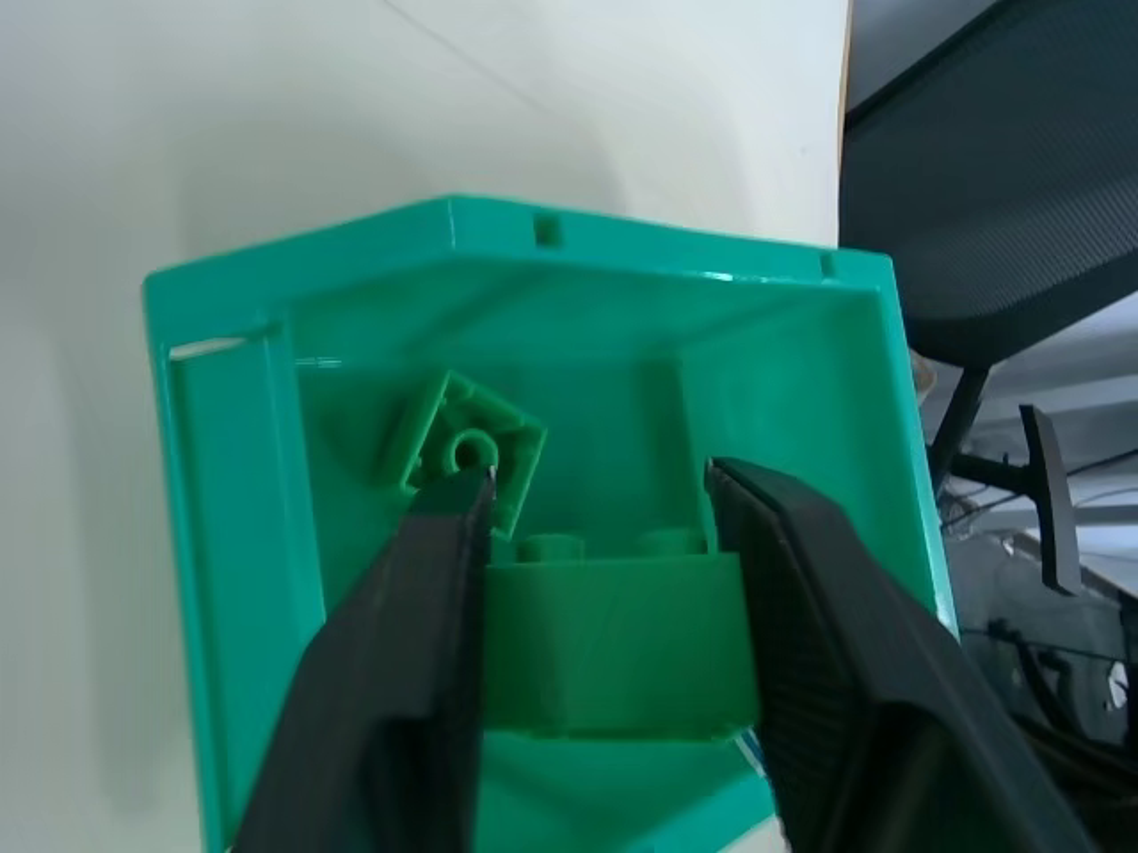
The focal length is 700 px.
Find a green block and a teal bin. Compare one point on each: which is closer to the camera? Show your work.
Green block: pixel (614, 644), depth ~ 7.8 cm
Teal bin: pixel (230, 589), depth ~ 11.1 cm
Comparison: 7.8 < 11.1
Closer to the camera: green block
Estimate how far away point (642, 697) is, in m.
0.077
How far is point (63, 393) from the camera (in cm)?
13.4
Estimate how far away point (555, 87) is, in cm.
24.3
